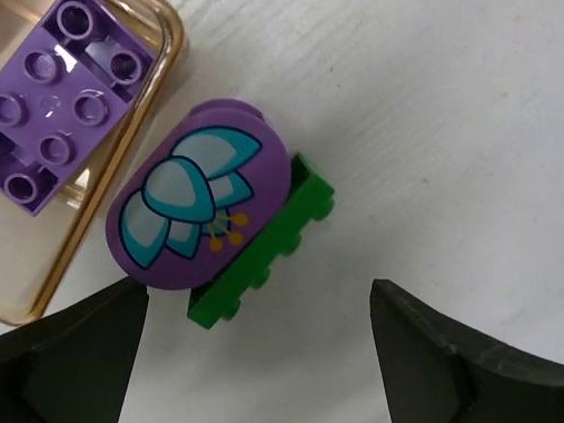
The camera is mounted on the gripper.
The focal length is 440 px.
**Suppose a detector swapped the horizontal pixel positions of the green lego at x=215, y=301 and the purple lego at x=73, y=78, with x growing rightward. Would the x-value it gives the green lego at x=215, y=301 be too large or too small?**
too small

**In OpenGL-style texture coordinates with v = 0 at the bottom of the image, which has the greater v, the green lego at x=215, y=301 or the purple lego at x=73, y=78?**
the purple lego

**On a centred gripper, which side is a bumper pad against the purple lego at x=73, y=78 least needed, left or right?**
right

